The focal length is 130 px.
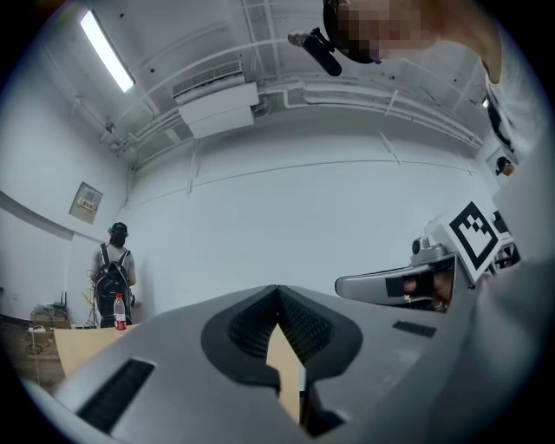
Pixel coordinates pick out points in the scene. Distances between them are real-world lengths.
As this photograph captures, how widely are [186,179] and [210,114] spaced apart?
94.8 centimetres

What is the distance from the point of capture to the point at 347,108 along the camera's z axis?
1885 millimetres

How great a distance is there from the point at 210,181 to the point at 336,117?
223.4cm

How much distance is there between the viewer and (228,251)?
3.696 ft

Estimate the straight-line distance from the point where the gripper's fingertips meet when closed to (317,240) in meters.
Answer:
1.027

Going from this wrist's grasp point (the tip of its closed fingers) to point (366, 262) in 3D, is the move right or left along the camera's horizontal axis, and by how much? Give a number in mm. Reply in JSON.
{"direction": "right", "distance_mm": 735}

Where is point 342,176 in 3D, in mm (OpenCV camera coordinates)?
(702, -482, 1292)

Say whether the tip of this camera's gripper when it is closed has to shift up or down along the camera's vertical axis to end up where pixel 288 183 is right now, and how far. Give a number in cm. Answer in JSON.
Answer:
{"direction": "up", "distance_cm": 44.5}

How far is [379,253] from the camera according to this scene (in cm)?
96.1

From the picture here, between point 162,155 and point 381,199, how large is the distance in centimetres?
351.7

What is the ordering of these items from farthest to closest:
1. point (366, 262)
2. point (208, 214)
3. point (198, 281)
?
point (208, 214)
point (198, 281)
point (366, 262)

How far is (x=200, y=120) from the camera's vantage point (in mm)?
1335

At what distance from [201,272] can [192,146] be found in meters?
2.112

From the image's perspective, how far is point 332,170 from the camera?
1336 mm

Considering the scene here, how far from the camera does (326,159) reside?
1402 millimetres

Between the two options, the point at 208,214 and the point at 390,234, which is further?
the point at 208,214

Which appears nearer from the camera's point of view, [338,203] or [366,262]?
[366,262]

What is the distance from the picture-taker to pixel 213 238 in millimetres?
1197

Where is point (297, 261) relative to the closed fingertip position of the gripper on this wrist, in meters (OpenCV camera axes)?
(0.146, 0.277, 0.919)

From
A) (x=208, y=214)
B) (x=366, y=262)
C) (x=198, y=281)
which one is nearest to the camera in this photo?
(x=366, y=262)

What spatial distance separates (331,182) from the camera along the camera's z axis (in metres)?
1.277

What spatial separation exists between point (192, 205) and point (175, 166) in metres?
1.054

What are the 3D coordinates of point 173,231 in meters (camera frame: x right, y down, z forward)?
(-1.211, 0.129, 1.286)

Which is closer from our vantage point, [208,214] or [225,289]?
[225,289]

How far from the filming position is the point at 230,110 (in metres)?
1.312

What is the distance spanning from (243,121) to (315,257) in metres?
1.876

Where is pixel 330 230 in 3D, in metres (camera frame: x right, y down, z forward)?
(0.461, 0.082, 1.095)
